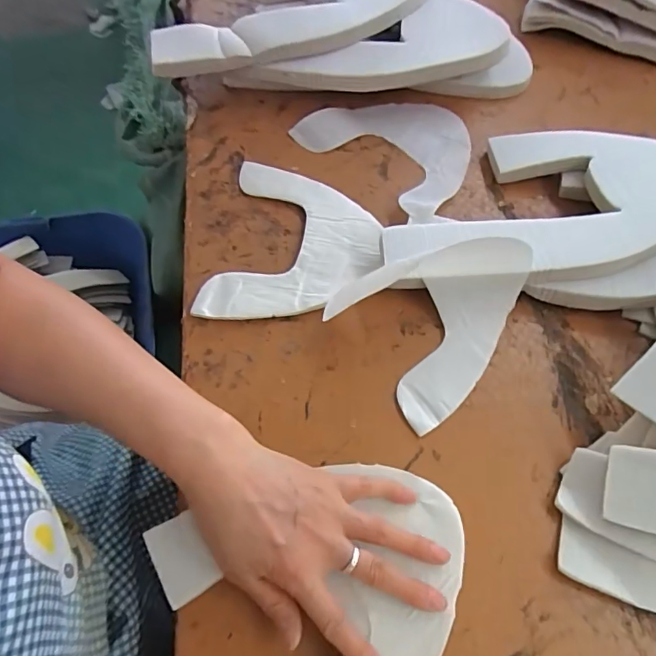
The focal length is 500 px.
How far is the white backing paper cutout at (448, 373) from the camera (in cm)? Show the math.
Endpoints: (523, 242), (418, 435)
True size ≈ 18.8 cm
Size in the image = √((523 − 418)² + (435 − 242)²) = 220 px
Depth = focal length × true size ÷ size in the image = 500 × 18.8 ÷ 220 = 42.7 cm
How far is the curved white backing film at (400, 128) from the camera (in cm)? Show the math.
Endpoints: (303, 117), (449, 221)
True size ≈ 20.0 cm
Size in the image = √((449 − 303)² + (221 − 117)²) = 179 px
Depth = focal length × true size ÷ size in the image = 500 × 20.0 ÷ 179 = 55.9 cm
